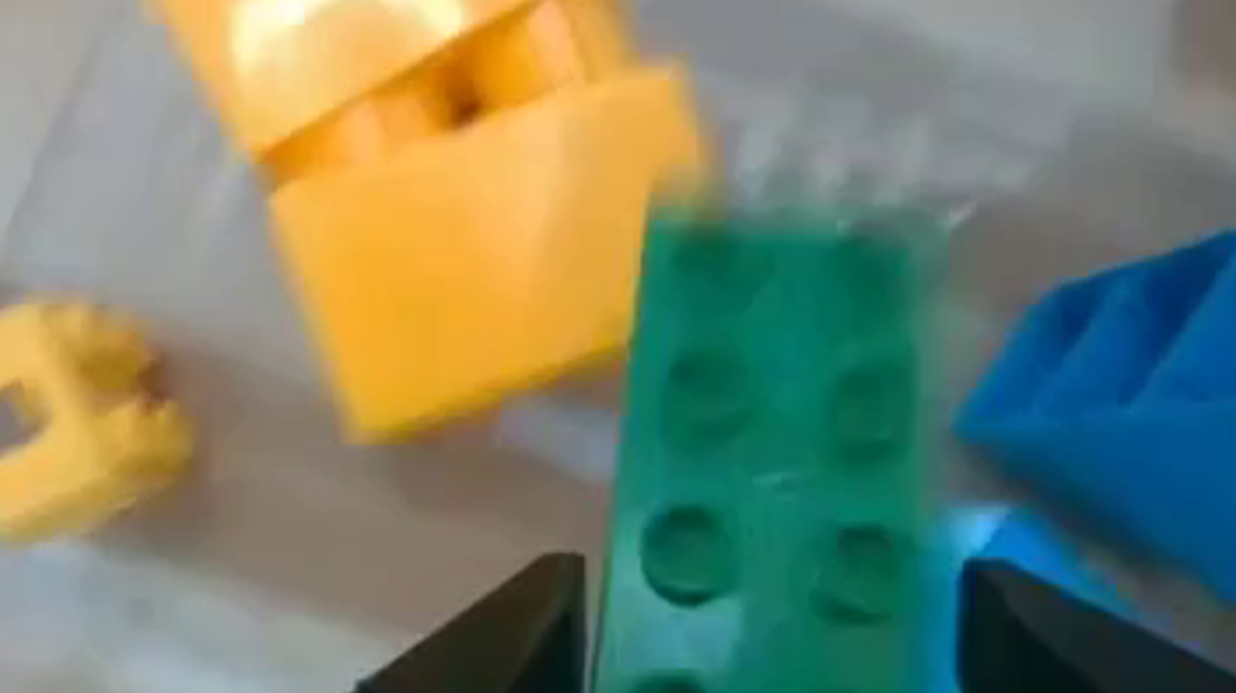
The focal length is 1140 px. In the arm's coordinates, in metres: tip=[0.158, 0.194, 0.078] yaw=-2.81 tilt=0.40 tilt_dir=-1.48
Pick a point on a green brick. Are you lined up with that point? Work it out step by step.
Green brick: at (754, 505)
Going straight down, the gripper lands at: (777, 599)
Offset right in the picture ≈ -0.004 m
Offset up in the picture ≈ 0.010 m
Picture right, in the arm's axes = (cos(yaw), sin(yaw)) = (cos(-2.81), sin(-2.81)) = (-0.946, -0.326)
Picture up, in the arm's axes = (-sin(yaw), cos(yaw)) = (0.326, -0.946)
Move = offset right × picture right + offset up × picture up = -0.004 × (-0.946, -0.326) + 0.010 × (0.326, -0.946) = (0.007, -0.008) m
Target = tip + move = (0.158, 0.194) + (0.007, -0.008) = (0.165, 0.186) m
Distance to move = √(0.007² + (-0.008)²) = 0.011 m
Lined up (within 0.02 m)? 0.011 < 0.02, so yes
